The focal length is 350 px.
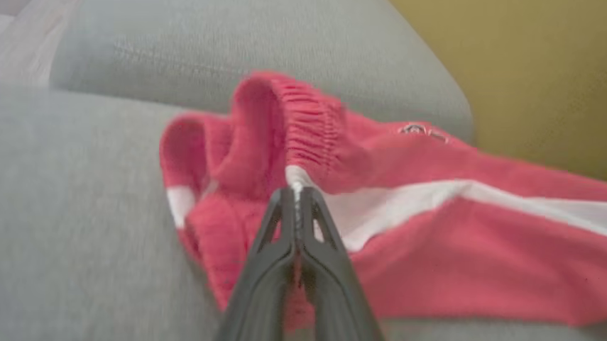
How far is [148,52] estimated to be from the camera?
0.341 meters

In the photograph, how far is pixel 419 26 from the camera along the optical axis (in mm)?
731

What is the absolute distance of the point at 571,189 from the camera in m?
0.212

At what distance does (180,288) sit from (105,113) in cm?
13.3

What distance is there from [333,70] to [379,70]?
0.073 m

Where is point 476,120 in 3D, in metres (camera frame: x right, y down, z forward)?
(0.287, -0.084, 0.577)

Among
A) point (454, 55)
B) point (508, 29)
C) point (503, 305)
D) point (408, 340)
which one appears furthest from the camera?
point (454, 55)

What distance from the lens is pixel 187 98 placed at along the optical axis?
0.357 metres

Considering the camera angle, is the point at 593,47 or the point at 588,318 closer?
the point at 588,318

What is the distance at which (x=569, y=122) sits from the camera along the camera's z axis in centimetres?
47.6

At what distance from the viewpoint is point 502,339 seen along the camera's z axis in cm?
17.7

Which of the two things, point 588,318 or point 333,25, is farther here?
point 333,25

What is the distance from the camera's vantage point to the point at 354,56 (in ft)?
1.473

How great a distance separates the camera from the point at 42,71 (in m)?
0.743

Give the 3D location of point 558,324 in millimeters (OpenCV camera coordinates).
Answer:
(147, 89, 198)

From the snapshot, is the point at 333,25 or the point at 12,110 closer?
the point at 12,110

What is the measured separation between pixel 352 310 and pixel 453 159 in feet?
0.509

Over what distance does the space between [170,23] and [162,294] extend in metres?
0.315

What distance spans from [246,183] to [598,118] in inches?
21.06

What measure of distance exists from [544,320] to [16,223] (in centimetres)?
27.2

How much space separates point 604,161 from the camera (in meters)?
0.528

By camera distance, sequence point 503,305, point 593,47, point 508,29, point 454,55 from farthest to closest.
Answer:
1. point 454,55
2. point 508,29
3. point 593,47
4. point 503,305

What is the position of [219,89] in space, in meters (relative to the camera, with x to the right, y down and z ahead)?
(-0.089, -0.086, 0.366)
